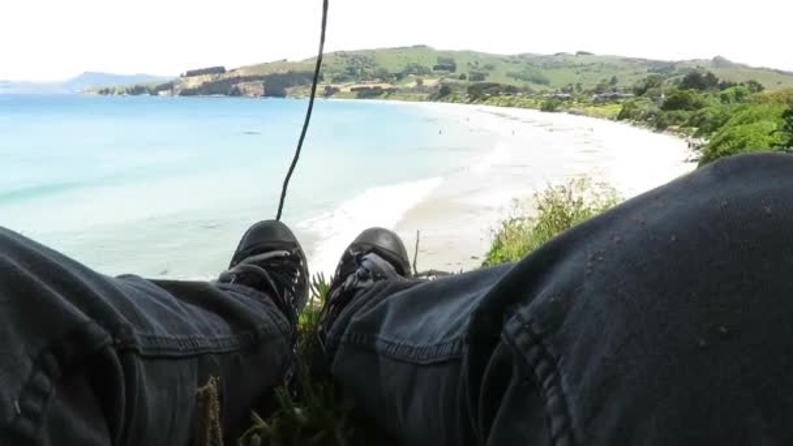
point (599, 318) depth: 46.5 inches
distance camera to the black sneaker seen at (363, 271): 64.2 inches
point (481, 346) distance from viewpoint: 49.7 inches
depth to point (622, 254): 47.2 inches
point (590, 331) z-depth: 46.6 inches
